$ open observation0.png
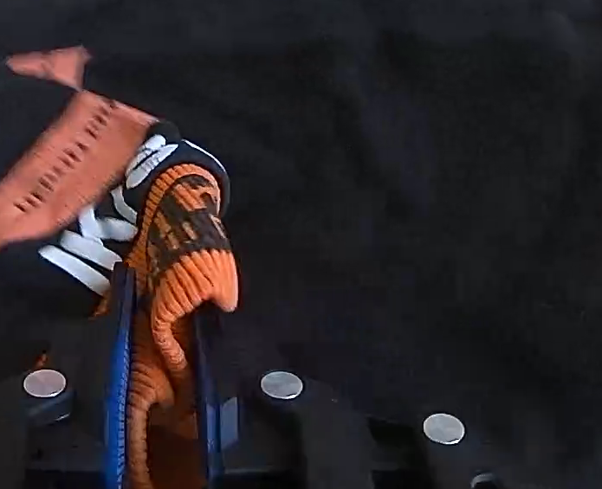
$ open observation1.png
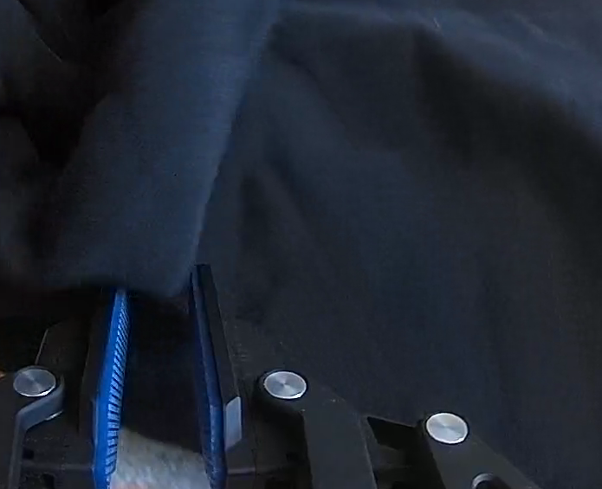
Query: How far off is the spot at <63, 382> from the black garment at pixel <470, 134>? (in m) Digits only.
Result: 0.137
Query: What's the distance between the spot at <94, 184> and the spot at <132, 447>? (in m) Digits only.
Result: 0.078
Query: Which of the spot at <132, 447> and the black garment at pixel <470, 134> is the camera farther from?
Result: black garment at pixel <470, 134>
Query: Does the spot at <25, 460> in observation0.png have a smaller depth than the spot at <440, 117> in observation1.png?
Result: yes
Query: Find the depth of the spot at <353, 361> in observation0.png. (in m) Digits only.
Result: 0.130
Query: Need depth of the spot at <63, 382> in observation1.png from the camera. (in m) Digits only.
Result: 0.076
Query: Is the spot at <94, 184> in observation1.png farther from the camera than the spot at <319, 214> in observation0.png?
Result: no
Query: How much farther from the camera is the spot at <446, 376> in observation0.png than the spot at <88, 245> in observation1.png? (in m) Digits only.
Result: 0.027
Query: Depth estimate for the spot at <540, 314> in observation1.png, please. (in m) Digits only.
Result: 0.135
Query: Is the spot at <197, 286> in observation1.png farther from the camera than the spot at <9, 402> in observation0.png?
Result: yes
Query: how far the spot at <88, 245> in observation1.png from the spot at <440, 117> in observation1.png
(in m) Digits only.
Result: 0.119
